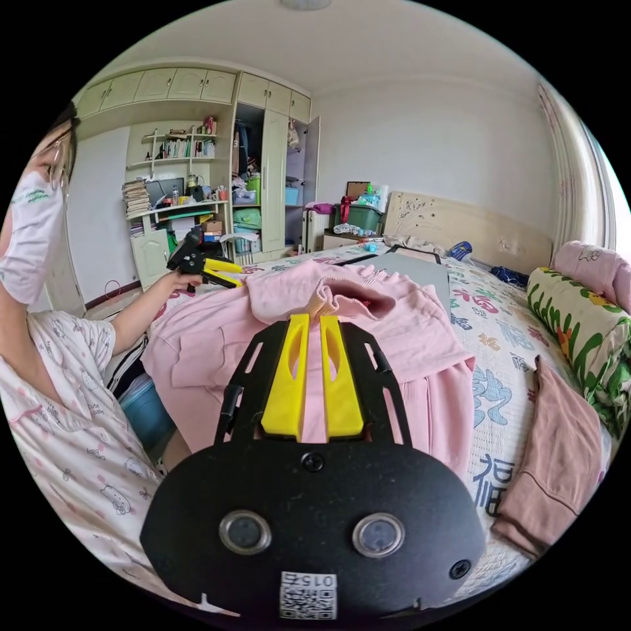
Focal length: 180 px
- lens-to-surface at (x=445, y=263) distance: 4.8 feet
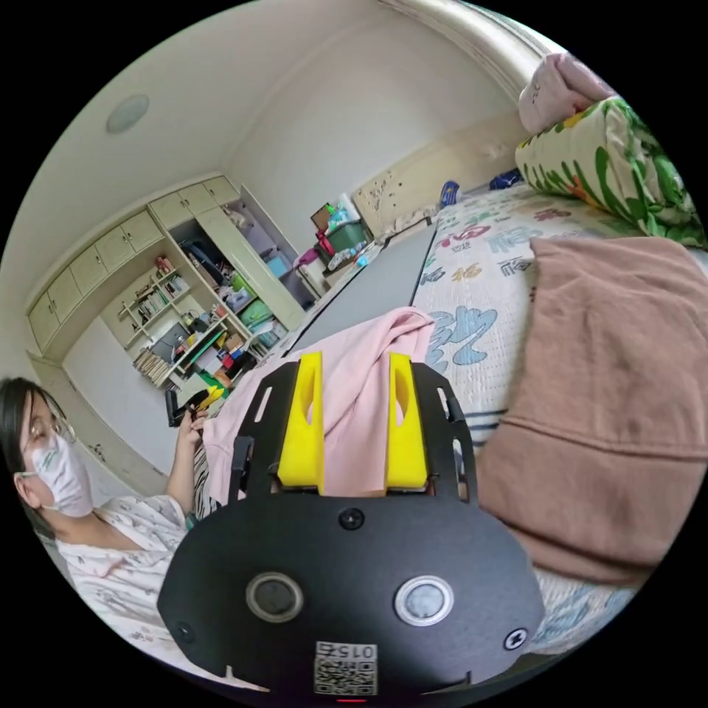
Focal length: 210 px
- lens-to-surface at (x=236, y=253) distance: 9.1 feet
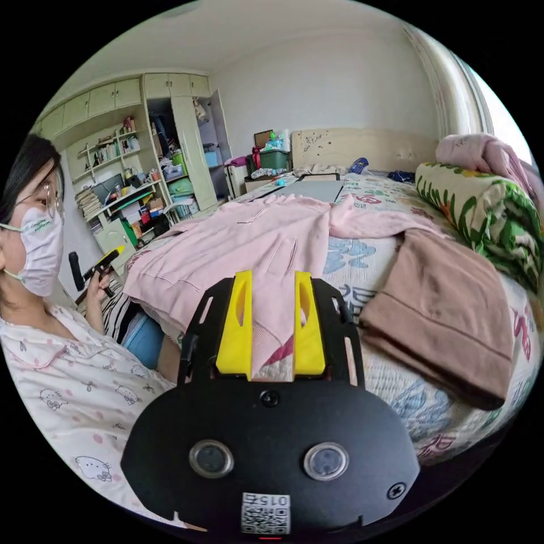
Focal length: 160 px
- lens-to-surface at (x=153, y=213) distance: 7.4 feet
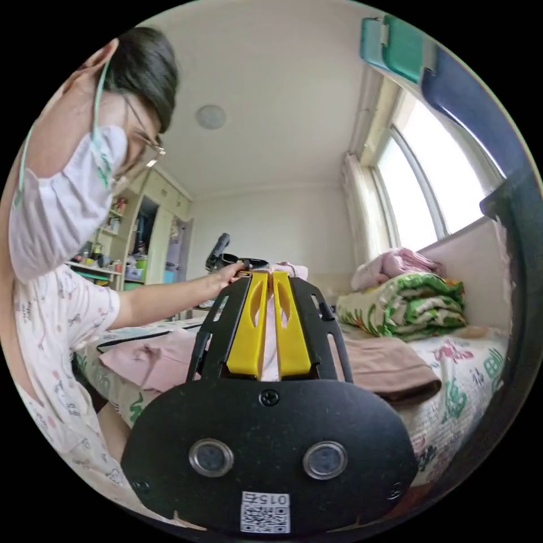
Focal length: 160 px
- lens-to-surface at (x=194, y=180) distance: 10.7 feet
